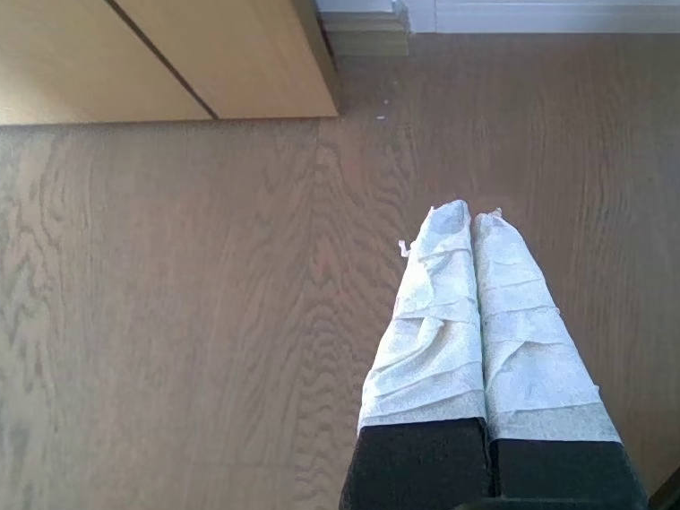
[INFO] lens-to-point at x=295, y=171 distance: 74.5 centimetres
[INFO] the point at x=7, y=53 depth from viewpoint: 61.7 centimetres
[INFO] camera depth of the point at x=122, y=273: 75.2 centimetres
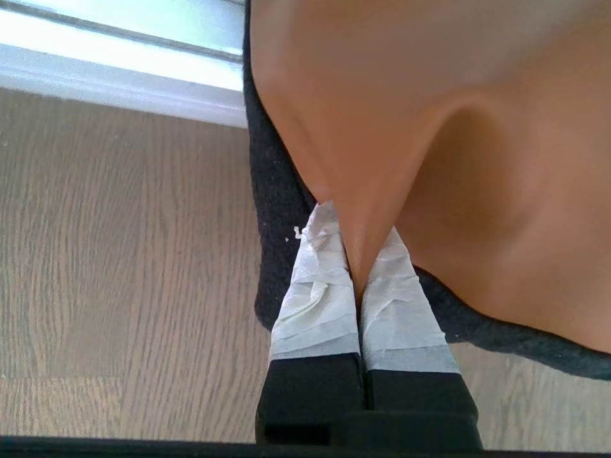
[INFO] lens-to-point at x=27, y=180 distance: 32.8 centimetres
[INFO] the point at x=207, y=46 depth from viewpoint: 30.3 centimetres
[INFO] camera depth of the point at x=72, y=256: 33.9 centimetres
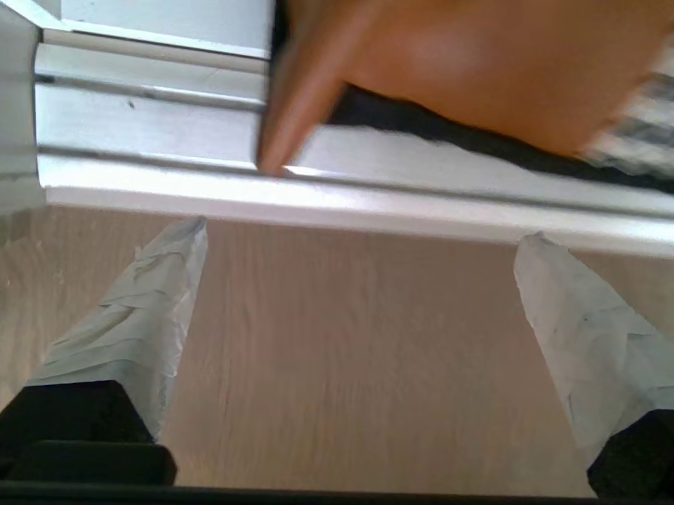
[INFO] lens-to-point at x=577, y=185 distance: 36.1 centimetres
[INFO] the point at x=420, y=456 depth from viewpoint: 46.2 centimetres
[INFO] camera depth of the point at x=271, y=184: 31.7 centimetres
